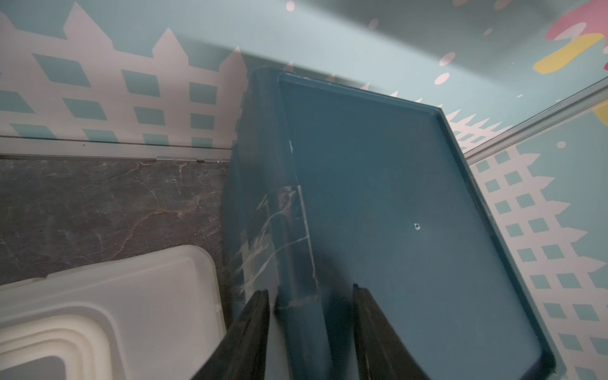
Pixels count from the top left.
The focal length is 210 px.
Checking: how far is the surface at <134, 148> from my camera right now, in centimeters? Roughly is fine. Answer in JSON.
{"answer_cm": 29}
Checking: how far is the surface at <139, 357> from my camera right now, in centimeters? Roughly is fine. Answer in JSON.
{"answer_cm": 13}
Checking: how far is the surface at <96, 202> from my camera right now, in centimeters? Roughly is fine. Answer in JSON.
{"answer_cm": 25}
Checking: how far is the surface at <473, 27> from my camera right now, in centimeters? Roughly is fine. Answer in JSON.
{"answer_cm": 27}
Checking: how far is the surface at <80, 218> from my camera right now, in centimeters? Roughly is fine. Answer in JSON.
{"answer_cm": 24}
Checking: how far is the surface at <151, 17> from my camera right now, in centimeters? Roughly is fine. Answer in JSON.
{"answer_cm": 18}
